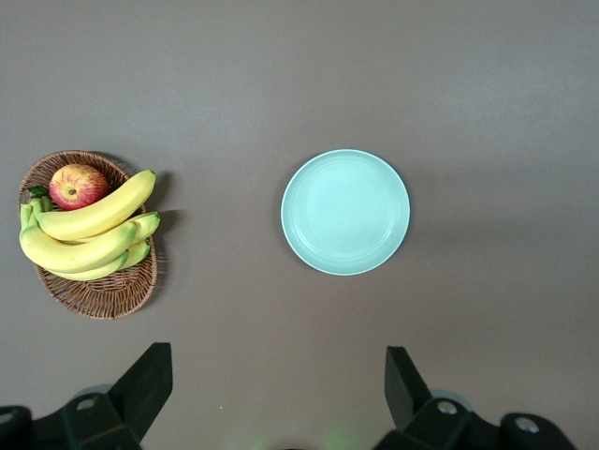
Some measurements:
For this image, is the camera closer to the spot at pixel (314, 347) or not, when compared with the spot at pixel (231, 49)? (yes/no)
No.
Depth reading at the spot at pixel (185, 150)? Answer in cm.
~57.2 cm.
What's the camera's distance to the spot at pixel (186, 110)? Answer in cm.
~55.8 cm.
